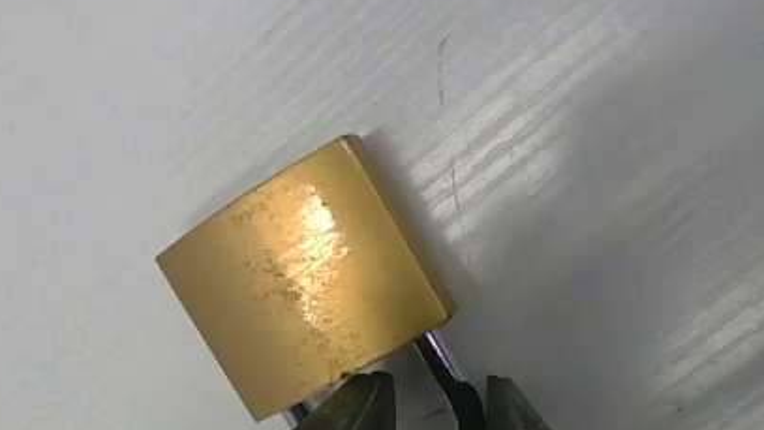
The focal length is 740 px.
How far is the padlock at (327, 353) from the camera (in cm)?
14.5
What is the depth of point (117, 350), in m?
0.17
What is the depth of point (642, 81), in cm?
13.4
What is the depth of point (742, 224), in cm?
13.6
